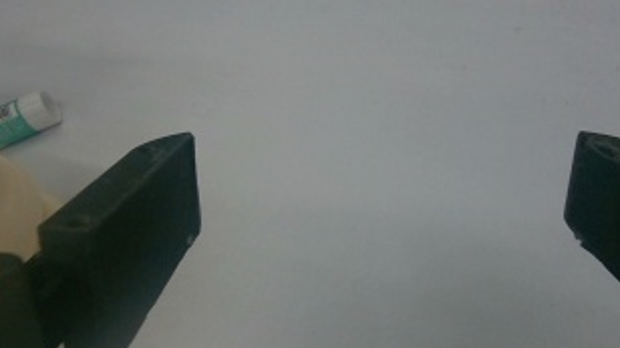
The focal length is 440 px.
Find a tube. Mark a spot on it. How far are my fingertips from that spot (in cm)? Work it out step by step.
Where the fingertips would meet: at (376, 151), depth ≈ 11.2 cm
Tube: at (13, 121), depth ≈ 28.6 cm
Forward = object depth - fingertip depth = 28.6 - 11.2 = 17.4 cm
Right of the fingertips ≈ -22.5 cm
Down from the fingertips ≈ -0.9 cm
Distance = √(forward² + right² + down²) = √(17.4² + (-22.5)² + (-0.9)²) = 28.5 cm
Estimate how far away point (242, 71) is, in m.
0.311
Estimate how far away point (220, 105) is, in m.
0.290
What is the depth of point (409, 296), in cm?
18.7
